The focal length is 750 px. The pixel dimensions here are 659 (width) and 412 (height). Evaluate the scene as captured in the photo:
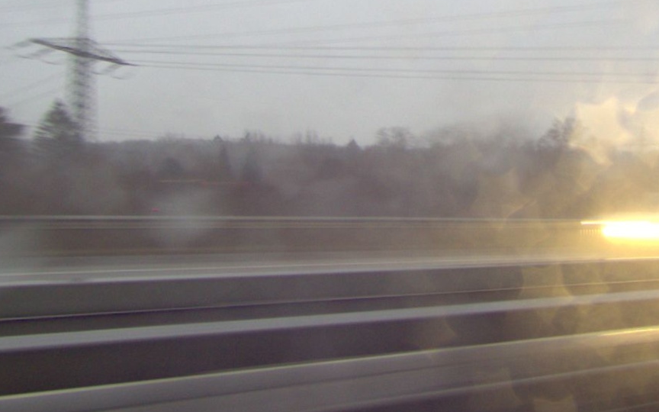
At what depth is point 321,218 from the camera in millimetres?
19145

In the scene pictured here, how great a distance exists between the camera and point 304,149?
28788 millimetres

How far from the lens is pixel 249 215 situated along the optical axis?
60.1ft

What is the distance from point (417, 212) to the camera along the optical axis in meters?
20.6

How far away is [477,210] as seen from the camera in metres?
24.7

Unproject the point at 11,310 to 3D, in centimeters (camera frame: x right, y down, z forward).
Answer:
(-152, 48, 370)

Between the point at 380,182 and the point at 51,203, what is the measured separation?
10100 mm

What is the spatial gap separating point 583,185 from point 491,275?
2411cm

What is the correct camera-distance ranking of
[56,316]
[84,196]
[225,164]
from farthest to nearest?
[225,164] > [84,196] > [56,316]

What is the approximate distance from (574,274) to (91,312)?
3399mm

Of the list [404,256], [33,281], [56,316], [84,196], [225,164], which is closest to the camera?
[33,281]

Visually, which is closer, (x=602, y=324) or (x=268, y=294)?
(x=602, y=324)

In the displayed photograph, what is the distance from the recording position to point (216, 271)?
4109mm

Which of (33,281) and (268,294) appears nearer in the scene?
(33,281)

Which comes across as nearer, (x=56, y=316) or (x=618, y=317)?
(x=618, y=317)

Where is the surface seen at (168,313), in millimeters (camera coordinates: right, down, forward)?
(-898, 576, 4294)

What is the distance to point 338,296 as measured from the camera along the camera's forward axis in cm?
489

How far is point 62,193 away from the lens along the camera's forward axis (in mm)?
19514

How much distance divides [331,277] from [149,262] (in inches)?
41.9

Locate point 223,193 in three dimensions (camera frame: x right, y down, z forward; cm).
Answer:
(-294, -34, 2130)

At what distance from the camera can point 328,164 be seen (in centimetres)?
2892

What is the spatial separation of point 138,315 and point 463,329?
6.24ft

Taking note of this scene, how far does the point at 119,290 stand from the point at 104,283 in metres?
0.08
